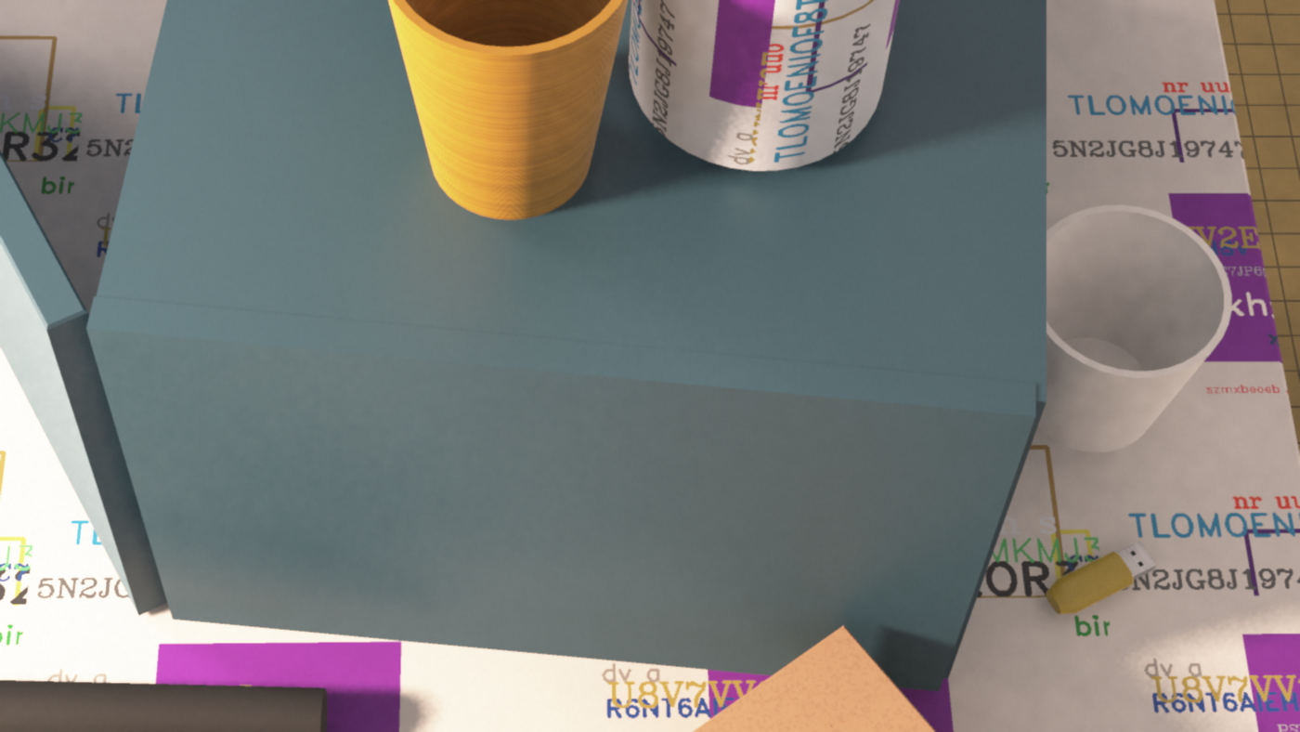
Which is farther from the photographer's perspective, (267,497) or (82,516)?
(82,516)

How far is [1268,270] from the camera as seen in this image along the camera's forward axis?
1804 millimetres

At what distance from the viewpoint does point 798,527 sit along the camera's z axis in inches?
33.19

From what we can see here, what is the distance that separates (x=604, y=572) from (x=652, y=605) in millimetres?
30

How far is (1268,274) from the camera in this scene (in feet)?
5.915

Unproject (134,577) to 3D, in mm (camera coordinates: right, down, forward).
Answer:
(-194, 80, 923)

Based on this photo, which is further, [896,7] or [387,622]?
[387,622]

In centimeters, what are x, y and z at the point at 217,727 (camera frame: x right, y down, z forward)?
(-16.0, 13.4, 90.5)

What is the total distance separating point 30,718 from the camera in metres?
0.903

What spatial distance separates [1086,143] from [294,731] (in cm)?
44.1

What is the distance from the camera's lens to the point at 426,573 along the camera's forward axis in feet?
2.948

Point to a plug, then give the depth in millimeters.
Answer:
(1099, 579), 967 millimeters

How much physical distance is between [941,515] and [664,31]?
19.1cm

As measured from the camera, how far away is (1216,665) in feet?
3.149

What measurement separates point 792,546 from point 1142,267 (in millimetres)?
228

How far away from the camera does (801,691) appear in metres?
0.880

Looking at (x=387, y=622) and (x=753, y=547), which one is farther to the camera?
(x=387, y=622)

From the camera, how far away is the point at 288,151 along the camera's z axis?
2.650ft
